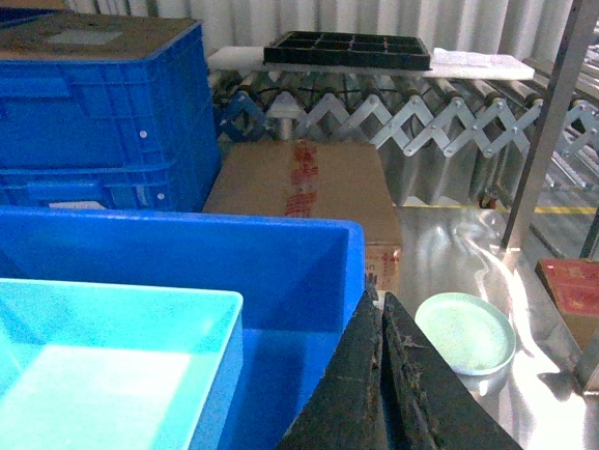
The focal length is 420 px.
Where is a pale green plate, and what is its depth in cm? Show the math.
Pixel: (464, 333)
Opposite edges: (439, 293), (501, 371)
Span in pixels = sqrt((501 - 439)^2 + (371 - 293)^2) = 100 px
Real span: about 19.0 cm
Distance = focal length * real span / span in pixels = 420 * 19.0 / 100 = 79.8 cm
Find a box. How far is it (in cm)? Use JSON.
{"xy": [105, 368], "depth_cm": 49.0}
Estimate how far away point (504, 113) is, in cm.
105.7
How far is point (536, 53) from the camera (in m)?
1.523
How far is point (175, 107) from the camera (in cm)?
68.0
